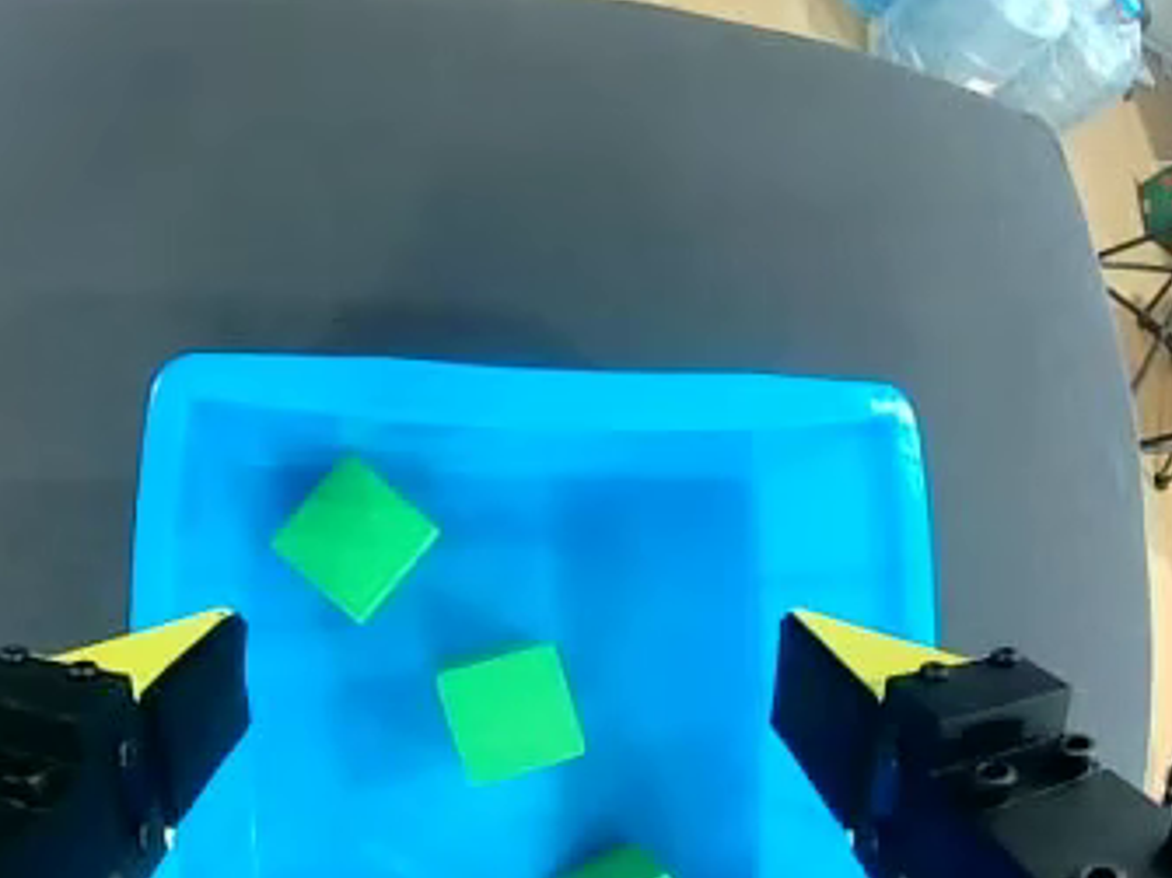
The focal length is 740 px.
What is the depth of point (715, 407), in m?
0.149
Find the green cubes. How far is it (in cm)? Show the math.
Pixel: (358, 540)
Opposite edges: (310, 497), (403, 581)
Size in the image = sqrt((403 - 310)^2 + (581 - 497)^2) = 125 px
Physical size ≈ 3.0 cm
Depth = focal length * physical size / size in the image = 740 * 3.0 / 125 = 17.8 cm
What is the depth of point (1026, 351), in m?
0.264
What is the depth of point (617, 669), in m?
0.195
